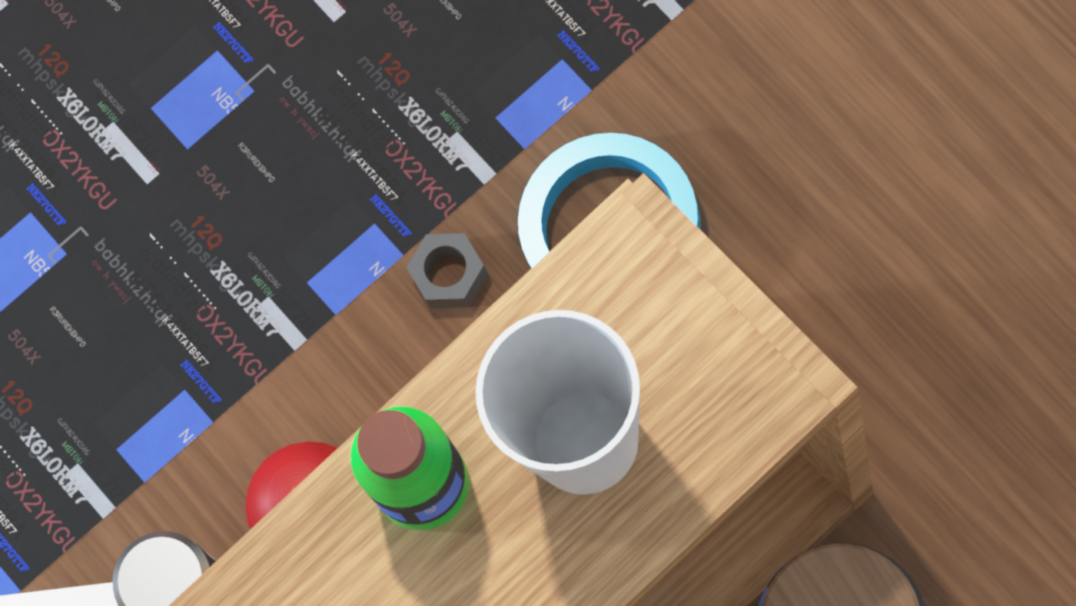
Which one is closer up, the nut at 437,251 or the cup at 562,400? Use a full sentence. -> The nearer to the camera, of the nut at 437,251 and the cup at 562,400, is the cup.
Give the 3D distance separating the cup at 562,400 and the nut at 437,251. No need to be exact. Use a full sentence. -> The real-world distance between the cup at 562,400 and the nut at 437,251 is approximately 0.3 m.
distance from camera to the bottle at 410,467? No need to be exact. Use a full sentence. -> The bottle at 410,467 lies at roughly 1.5 m from the camera.
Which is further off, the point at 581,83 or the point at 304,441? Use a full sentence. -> Between the point at 581,83 and the point at 304,441, the one lying at greater depth is the point at 581,83.
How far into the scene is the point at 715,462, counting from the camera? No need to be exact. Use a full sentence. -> Measured from the camera, the point at 715,462 is 1.6 m away.
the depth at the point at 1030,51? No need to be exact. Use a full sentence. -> The point at 1030,51 appears at a camera distance of 1.9 m.
